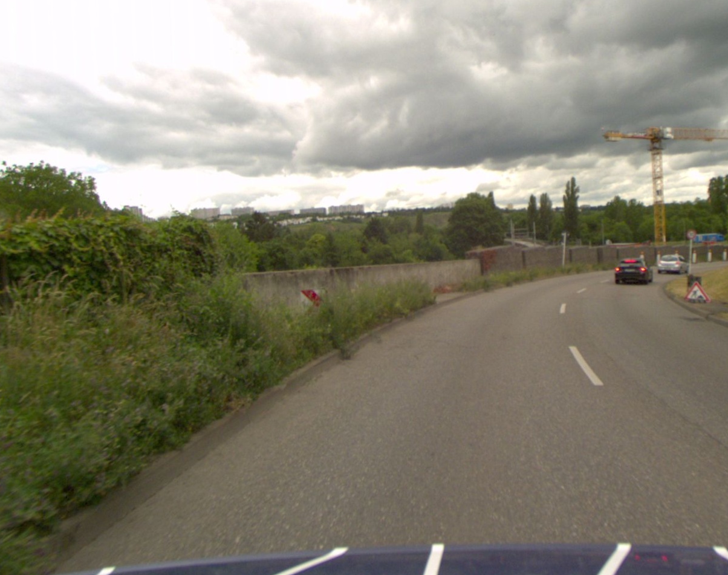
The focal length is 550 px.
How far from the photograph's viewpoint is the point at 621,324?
1383 centimetres

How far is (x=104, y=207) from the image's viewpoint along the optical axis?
65.5 m

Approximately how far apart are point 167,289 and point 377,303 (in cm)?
528

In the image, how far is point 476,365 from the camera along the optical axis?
9.13 m

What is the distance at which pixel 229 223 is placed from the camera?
65855mm

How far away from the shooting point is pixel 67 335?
4994 millimetres

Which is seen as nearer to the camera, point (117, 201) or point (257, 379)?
point (257, 379)

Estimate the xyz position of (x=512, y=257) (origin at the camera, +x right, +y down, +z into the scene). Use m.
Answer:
(9.44, -1.86, 33.01)

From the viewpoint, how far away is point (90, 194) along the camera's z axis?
66.3 meters

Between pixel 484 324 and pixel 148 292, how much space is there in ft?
31.6

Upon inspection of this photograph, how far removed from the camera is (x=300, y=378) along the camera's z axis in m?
7.36

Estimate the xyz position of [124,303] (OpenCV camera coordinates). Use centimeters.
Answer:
(-240, 15, 612)

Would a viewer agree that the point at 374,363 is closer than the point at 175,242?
No

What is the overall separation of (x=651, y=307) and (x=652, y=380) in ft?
40.8

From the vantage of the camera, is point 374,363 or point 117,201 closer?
point 374,363

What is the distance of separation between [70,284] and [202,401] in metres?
1.84

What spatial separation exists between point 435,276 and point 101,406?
63.6ft

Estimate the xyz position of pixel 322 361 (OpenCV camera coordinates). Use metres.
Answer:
(-0.54, 1.10, 8.49)

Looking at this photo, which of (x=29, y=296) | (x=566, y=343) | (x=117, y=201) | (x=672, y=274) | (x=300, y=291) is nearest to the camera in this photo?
(x=29, y=296)

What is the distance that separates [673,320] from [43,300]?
1481cm

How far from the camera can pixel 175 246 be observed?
22.8 feet

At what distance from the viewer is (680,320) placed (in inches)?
571

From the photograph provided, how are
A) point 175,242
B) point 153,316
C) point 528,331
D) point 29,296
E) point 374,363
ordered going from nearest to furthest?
point 29,296
point 153,316
point 175,242
point 374,363
point 528,331
